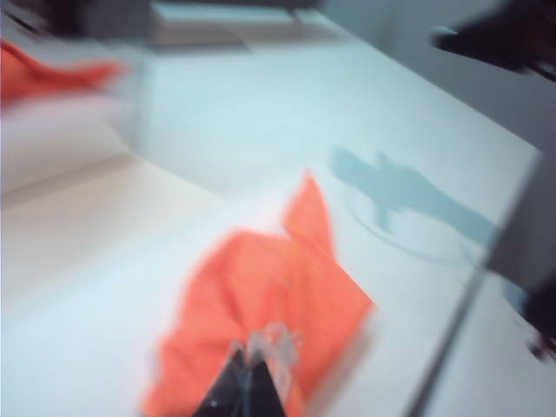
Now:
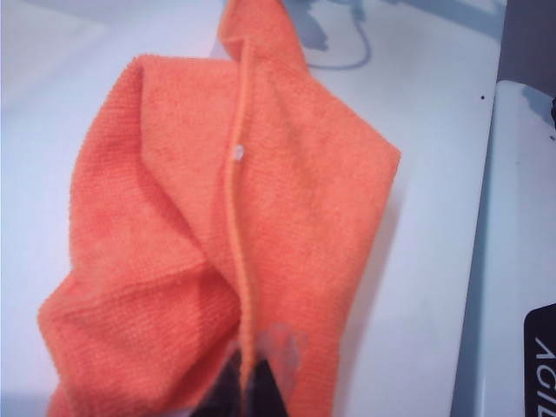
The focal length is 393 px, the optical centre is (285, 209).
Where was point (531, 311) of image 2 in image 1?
out of view
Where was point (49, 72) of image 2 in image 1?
[188, 219]
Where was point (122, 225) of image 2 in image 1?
[212, 311]
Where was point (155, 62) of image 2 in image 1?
[250, 234]
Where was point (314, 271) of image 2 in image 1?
[305, 359]
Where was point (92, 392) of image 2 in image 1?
[180, 390]
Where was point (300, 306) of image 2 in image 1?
[292, 376]
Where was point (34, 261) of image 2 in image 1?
[159, 320]
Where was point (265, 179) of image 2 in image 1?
[290, 303]
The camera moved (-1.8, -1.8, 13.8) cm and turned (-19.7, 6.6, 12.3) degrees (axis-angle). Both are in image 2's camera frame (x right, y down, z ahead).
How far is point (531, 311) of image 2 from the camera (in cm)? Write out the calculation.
Match in image 1: out of view, so can't triangulate
Depth ≈ 23.2 cm
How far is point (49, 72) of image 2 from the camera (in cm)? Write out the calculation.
Match in image 1: (188, 219)
Lens distortion: small
Without the rotation = (188, 219) rotated by (19.7, -6.6, -12.3) degrees = (122, 106)
Disparity in x = 122 - 49 = 73 px
Pixels from centre = 122 - 285 = -163 px
Depth = (focal length · move right - pixels from centre · move ahead) / disparity = (393 · (-1.8) - (-163) · 13.8) / 73 = (-707.4 - (-2249.4)) / 73 = 1542 / 73 = 21.1 cm
